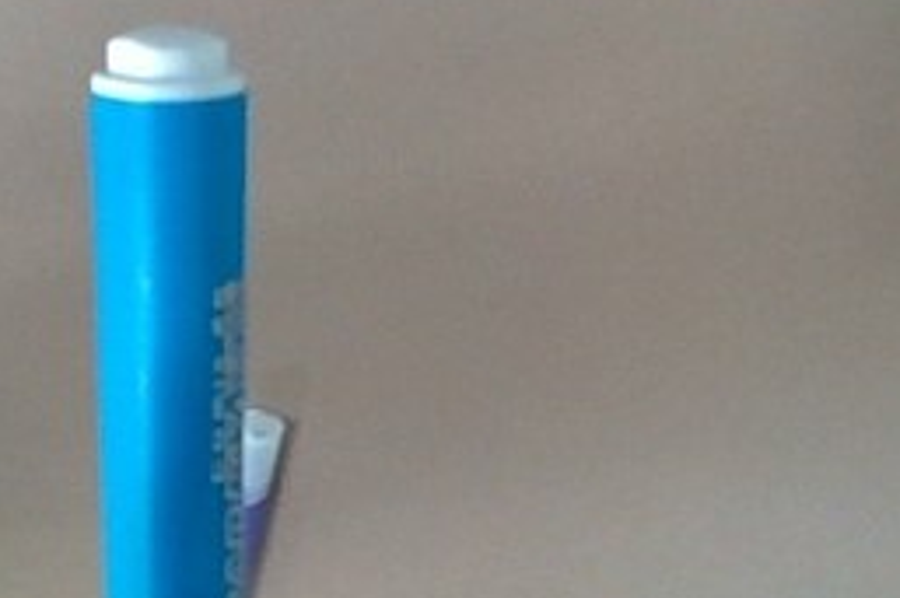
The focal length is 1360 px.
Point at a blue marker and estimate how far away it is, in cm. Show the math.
Position in the image: (169, 99)
Endpoints: (106, 549), (239, 549)
Span in the image = 239 - 106 = 133 px
True span ≈ 1.4 cm
Depth = focal length * true span / span in the image = 1360 * 1.4 / 133 = 14.3 cm
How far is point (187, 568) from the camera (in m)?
0.144
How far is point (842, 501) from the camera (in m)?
0.395
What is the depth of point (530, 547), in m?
0.460
